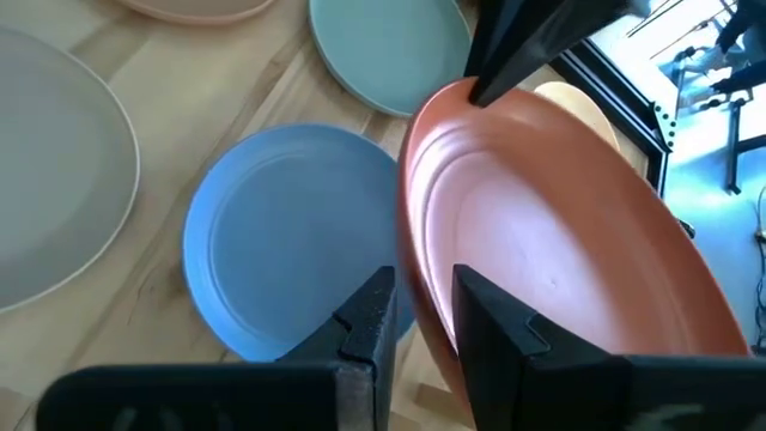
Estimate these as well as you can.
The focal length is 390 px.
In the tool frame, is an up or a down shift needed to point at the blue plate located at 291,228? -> down
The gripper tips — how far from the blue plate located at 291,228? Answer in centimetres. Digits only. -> 22.7
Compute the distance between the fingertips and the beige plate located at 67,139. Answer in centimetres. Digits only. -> 28.4
